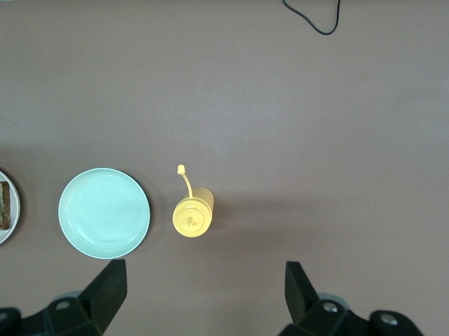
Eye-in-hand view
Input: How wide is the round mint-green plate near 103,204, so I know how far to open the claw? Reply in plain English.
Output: Measured across, the round mint-green plate near 103,204 comes to 0.195 m.
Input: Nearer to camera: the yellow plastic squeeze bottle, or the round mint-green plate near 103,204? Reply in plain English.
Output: Looking at the yellow plastic squeeze bottle and the round mint-green plate near 103,204, the camera sits closer to the yellow plastic squeeze bottle.
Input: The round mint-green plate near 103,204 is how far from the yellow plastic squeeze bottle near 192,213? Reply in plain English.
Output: The distance from the yellow plastic squeeze bottle near 192,213 to the round mint-green plate near 103,204 is 0.277 m.
